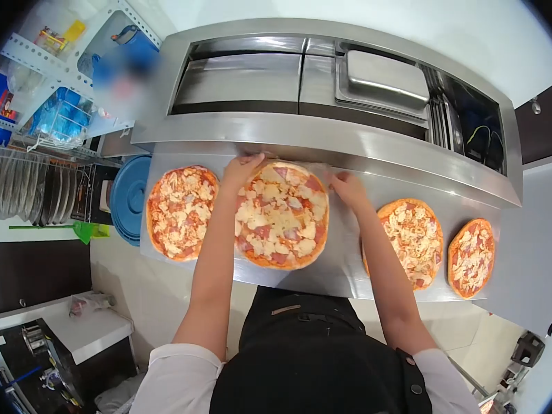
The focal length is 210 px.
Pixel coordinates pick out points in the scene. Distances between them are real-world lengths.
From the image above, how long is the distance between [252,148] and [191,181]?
0.191 meters

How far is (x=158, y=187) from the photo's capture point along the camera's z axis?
1.769 ft

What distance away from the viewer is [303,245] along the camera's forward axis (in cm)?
48.2

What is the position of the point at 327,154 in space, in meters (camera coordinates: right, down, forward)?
(0.121, -0.123, 0.477)

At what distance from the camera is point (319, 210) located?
1.593 ft

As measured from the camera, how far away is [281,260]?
47.6 centimetres

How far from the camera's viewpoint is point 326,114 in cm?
49.8

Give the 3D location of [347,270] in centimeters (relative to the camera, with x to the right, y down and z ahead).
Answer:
(17.9, 15.9, 49.2)

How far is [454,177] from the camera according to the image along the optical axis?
40.5 centimetres

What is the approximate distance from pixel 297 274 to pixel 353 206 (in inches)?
9.19

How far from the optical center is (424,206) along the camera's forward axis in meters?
0.445

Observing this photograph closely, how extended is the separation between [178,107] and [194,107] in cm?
6.1

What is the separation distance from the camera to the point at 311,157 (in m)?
0.486

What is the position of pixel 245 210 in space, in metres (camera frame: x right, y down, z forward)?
(-0.074, 0.009, 0.504)

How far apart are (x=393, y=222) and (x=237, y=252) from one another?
1.268ft

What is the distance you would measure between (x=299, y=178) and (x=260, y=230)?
0.502ft

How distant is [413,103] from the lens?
1.315ft
